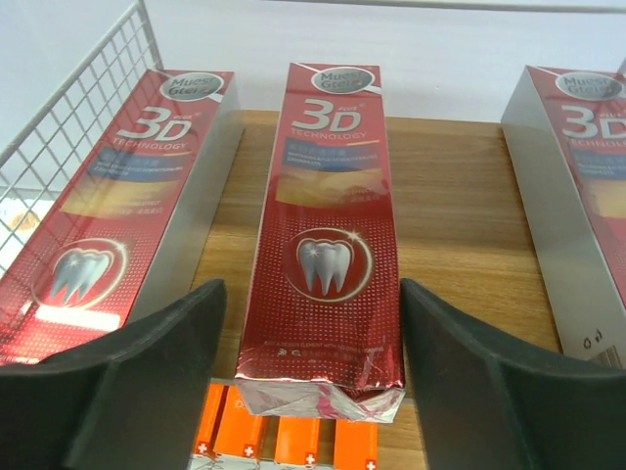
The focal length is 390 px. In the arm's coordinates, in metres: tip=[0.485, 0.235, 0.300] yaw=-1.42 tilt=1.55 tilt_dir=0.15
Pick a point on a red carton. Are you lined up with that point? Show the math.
Red carton: pixel (320, 354)
Spot straight below the gripper: (309, 288)
Offset right in the image ≈ 0.003 m
Offset up in the image ≈ -0.031 m
Image right, in the arm's axes = (cos(yaw), sin(yaw)) = (cos(-1.42), sin(-1.42)) = (0.150, -0.989)
Image up, in the arm's axes = (-sin(yaw), cos(yaw)) = (0.989, 0.150)
Move = offset right * image right + offset up * image up = 0.003 * (0.150, -0.989) + (-0.031) * (0.989, 0.150) = (-0.030, -0.008) m
Goal = tip + move = (0.485, 0.235) + (-0.030, -0.008) = (0.455, 0.227) m
Distance to move = sqrt((-0.030)^2 + (-0.008)^2) = 0.031 m
Lined up (within 0.02 m)? 0.031 >= 0.02, so no
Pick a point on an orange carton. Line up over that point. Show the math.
Orange carton: pixel (355, 436)
Spot straight below the gripper: (309, 288)
Offset right in the image ≈ 0.036 m
Offset up in the image ≈ -0.003 m
Image right, in the arm's axes = (cos(yaw), sin(yaw)) = (cos(-1.42), sin(-1.42)) = (0.150, -0.989)
Image up, in the arm's axes = (-sin(yaw), cos(yaw)) = (0.989, 0.150)
Move = offset right * image right + offset up * image up = 0.036 * (0.150, -0.989) + (-0.003) * (0.989, 0.150) = (0.002, -0.036) m
Goal = tip + move = (0.485, 0.235) + (0.002, -0.036) = (0.487, 0.199) m
Distance to move = sqrt(0.002^2 + (-0.036)^2) = 0.036 m
Lined up before moving (within 0.02 m)? 0.036 >= 0.02, so no
